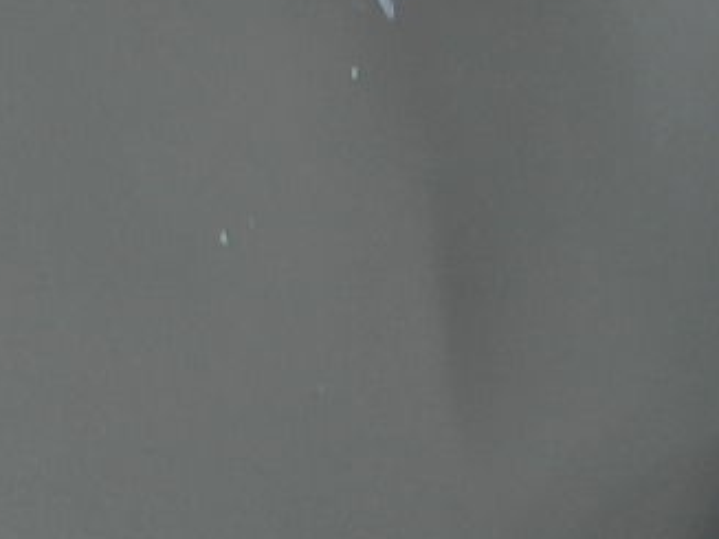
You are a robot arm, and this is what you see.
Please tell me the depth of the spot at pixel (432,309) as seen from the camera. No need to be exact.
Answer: Around 10 inches.
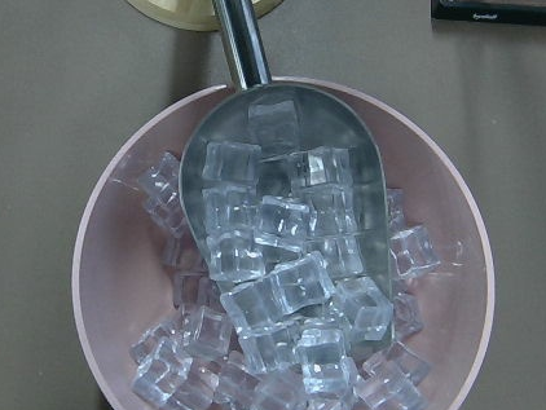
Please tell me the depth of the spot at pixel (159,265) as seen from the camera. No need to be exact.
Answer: Around 14 inches.
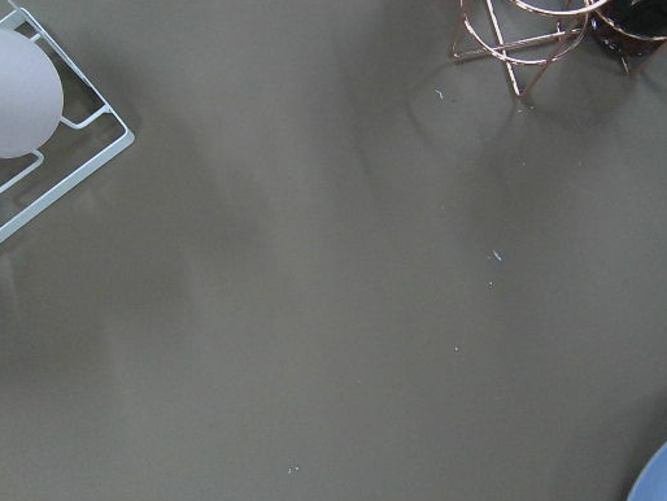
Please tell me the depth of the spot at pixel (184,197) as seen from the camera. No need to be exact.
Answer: Around 17 inches.
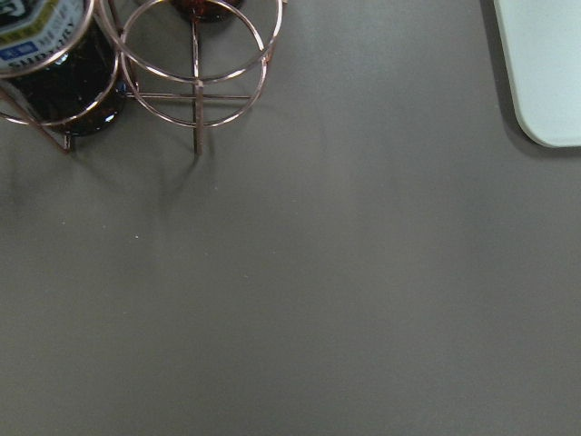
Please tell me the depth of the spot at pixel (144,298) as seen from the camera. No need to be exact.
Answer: Around 11 inches.
